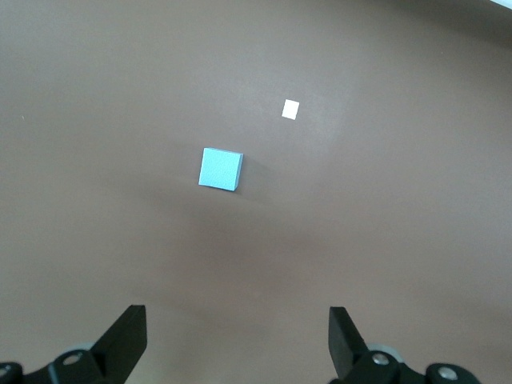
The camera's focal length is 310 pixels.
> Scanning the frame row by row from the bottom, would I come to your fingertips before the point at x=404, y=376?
No
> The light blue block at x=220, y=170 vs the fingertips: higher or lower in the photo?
Higher
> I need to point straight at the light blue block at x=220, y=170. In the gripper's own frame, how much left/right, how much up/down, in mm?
Left by 51 millimeters and up by 73 millimeters
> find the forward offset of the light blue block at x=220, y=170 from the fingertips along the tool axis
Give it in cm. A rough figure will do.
34 centimeters
